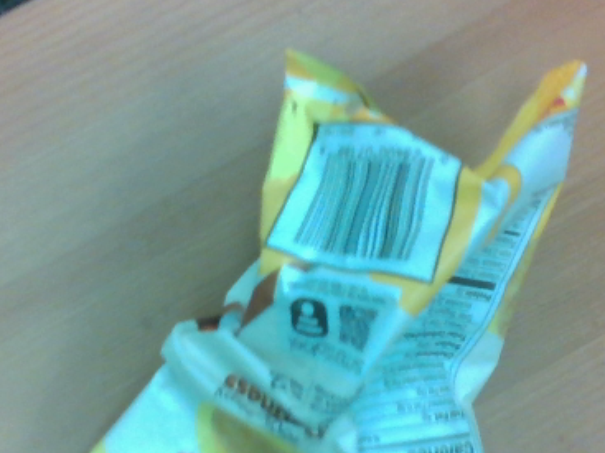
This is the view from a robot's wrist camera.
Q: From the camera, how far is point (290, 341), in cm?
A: 23.5 cm.
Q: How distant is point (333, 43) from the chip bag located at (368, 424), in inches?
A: 4.9 in.
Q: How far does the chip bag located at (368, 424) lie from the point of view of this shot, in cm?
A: 23.7 cm.
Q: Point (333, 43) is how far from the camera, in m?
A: 0.307 m.
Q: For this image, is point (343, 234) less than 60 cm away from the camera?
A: Yep.
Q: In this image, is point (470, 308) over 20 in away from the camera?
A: Nope.
